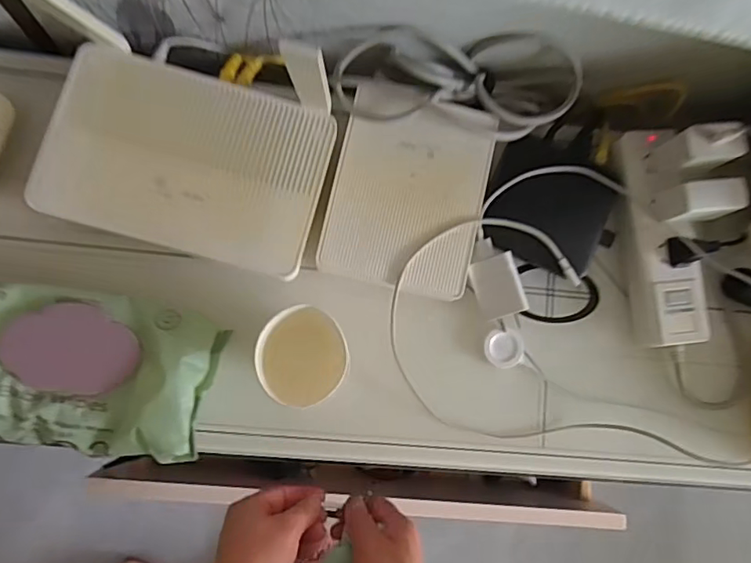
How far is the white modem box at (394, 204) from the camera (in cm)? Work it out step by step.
Opposite edges: (413, 88), (370, 282)
Real span ≈ 17.2 cm
Span in pixels = √((413 - 370)² + (282 - 88)²) = 199 px
Focal length ≈ 540 px
Distance from the camera = focal length · real span / span in pixels = 540 · 17.2 / 199 = 46.7 cm
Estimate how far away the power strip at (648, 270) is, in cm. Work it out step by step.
Opposite edges: (642, 131), (675, 346)
Real span ≈ 19.6 cm
Span in pixels = √((675 - 642)² + (346 - 131)²) = 218 px
Distance from the camera = focal length · real span / span in pixels = 540 · 19.6 / 218 = 48.6 cm
